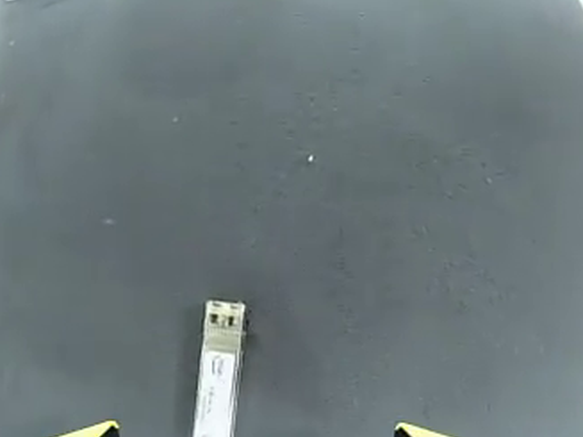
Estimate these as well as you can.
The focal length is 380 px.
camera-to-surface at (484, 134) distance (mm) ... 151
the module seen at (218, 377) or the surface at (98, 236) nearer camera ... module seen at (218, 377)
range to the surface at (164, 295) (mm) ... 133
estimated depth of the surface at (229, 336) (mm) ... 122
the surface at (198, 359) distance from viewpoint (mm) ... 125
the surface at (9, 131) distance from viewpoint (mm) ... 163
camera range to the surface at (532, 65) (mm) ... 166
